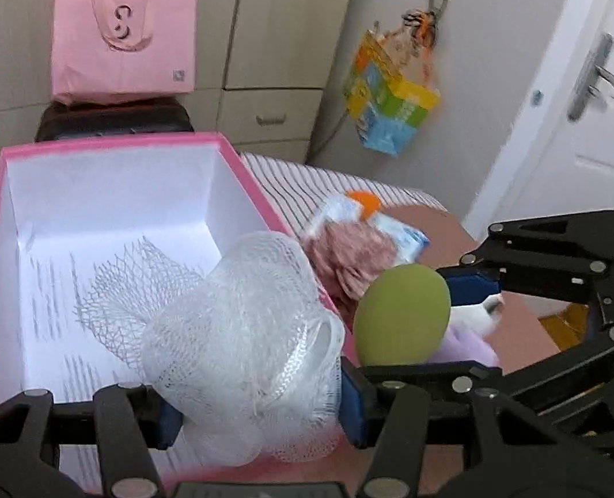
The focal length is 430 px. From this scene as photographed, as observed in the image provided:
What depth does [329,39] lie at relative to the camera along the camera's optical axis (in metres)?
1.172

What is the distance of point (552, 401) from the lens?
121 millimetres

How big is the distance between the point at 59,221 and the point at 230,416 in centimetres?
33.6

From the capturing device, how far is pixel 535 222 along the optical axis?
20.2 centimetres

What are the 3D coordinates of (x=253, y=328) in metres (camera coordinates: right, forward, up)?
(-0.013, 0.105, -0.020)

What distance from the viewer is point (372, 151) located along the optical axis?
1.172 m

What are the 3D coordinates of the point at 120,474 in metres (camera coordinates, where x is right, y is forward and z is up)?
(-0.031, 0.061, -0.038)

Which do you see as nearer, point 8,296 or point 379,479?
point 379,479

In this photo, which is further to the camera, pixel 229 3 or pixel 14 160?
pixel 229 3

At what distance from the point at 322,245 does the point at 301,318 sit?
0.275 m

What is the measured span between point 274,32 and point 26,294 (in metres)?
0.996

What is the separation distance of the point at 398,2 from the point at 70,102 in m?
0.833

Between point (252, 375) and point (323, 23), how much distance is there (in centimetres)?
122.6

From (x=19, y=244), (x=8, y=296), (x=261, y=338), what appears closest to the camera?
(x=261, y=338)

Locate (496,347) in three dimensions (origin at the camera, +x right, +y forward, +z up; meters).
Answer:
(0.212, 0.437, -0.106)

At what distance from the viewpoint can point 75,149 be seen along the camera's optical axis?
12.48 inches

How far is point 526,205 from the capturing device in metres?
0.949

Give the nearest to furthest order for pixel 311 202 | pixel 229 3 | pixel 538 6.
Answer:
pixel 311 202 → pixel 538 6 → pixel 229 3

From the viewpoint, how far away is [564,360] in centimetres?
12.5

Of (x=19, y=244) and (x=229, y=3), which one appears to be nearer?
(x=19, y=244)

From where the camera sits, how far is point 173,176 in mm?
382

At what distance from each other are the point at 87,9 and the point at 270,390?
917 mm

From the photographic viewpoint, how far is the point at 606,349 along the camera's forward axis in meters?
0.124
